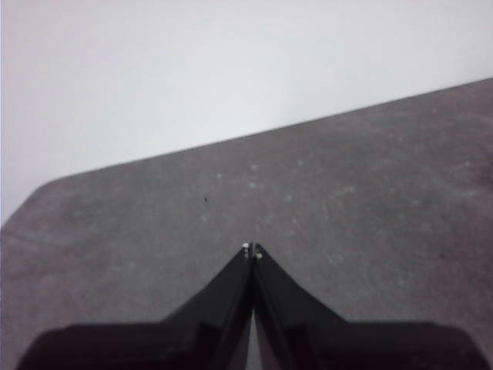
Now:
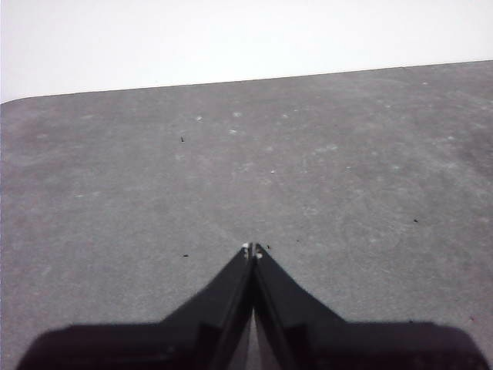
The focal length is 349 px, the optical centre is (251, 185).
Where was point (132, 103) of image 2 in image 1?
[156, 170]
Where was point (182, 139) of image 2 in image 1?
[205, 200]
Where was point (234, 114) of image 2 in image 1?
[252, 167]
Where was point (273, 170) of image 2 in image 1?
[294, 220]
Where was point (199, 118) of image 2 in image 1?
[219, 176]
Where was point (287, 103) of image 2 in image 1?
[301, 150]
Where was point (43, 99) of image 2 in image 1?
[77, 177]
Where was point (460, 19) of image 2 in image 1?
[458, 44]
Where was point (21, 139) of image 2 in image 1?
[60, 218]
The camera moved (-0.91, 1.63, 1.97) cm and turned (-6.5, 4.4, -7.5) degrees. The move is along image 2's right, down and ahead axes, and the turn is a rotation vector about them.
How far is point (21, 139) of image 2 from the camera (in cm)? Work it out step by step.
In image 1: (60, 218)
Lens distortion: small
With the camera's turn undone = (60, 218) rotated by (6.5, -4.4, 7.5) degrees = (23, 151)
Disparity in y = 151 - 139 = 12 px
Pixels from centre = 151 - 185 = -34 px
Depth = (focal length * move down - pixels from centre * move ahead) / disparity = (349 * 1.63 - (-34) * 1.97) / 12 = (568.87 - (-66.98)) / 12 = 635.85 / 12 = 53.0 cm
